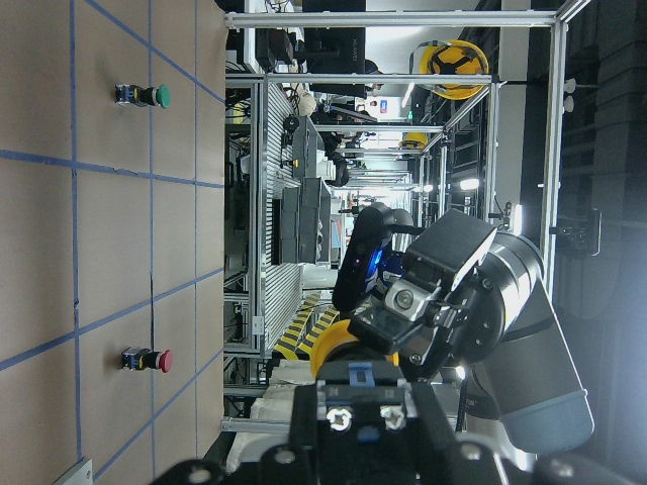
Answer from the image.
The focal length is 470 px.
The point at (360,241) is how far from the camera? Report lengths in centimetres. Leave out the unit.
34.9

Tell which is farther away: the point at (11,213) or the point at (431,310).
point at (11,213)

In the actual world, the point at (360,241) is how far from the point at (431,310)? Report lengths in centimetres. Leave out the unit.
12.1

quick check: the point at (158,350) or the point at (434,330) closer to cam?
point at (434,330)

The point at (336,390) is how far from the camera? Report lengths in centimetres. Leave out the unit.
13.9

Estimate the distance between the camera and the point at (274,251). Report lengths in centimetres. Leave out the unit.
203.2

